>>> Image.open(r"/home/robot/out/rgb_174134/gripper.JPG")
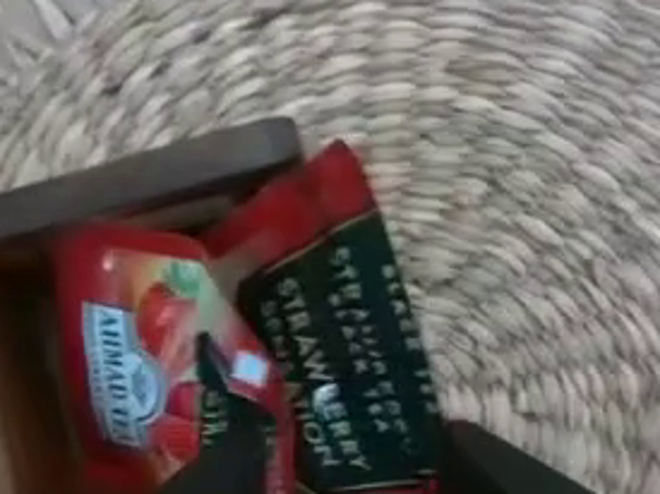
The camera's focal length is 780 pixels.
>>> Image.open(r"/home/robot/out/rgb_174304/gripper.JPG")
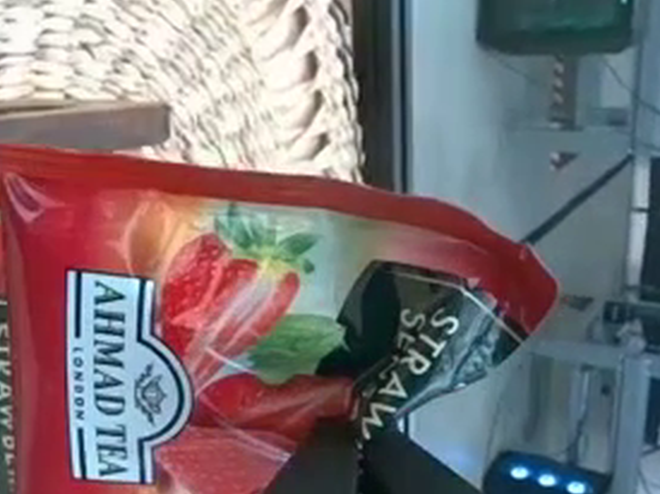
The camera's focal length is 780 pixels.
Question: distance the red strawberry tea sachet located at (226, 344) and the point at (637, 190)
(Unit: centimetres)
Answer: 371.7

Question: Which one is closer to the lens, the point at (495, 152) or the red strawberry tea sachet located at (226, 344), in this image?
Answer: red strawberry tea sachet located at (226, 344)

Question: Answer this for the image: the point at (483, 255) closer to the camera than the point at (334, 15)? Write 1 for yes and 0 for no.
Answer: 1

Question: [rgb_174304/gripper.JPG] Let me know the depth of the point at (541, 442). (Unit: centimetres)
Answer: 341.4

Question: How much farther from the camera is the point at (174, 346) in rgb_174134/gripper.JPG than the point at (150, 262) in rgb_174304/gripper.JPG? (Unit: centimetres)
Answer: 3.1

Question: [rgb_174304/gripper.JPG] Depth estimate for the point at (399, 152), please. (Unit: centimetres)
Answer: 36.8

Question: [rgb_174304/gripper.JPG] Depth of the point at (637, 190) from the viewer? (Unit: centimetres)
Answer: 355.3

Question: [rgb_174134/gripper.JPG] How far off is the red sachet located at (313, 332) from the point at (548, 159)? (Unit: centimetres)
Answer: 10.1

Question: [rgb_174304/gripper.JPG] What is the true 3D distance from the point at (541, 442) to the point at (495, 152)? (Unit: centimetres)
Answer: 138.0

